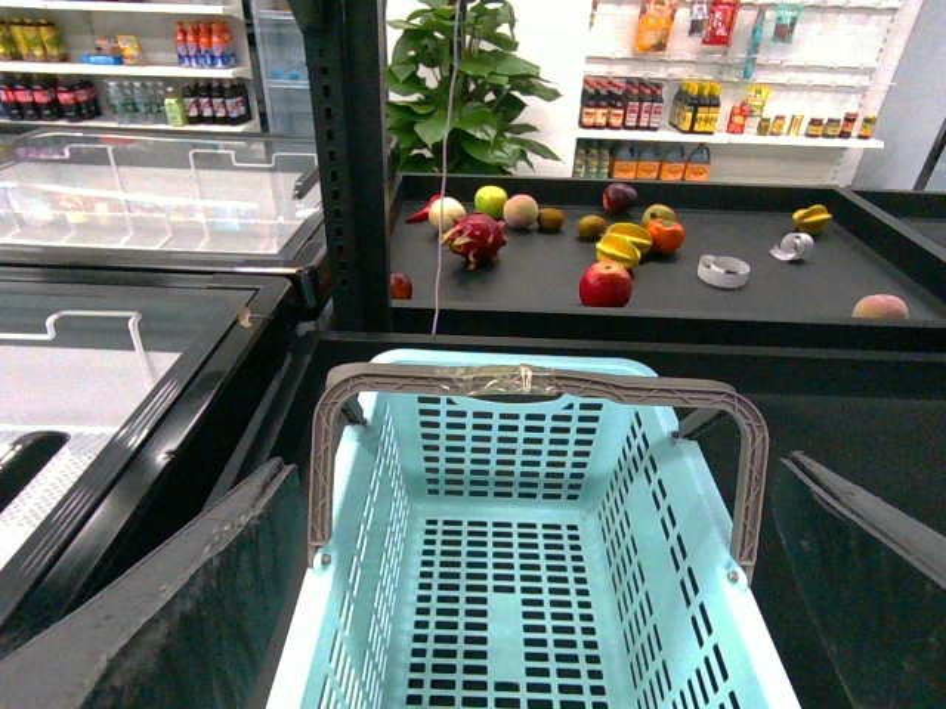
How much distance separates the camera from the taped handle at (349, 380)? approx. 37.2cm
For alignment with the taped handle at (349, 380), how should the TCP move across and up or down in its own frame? 8.7cm left, 12.9cm down
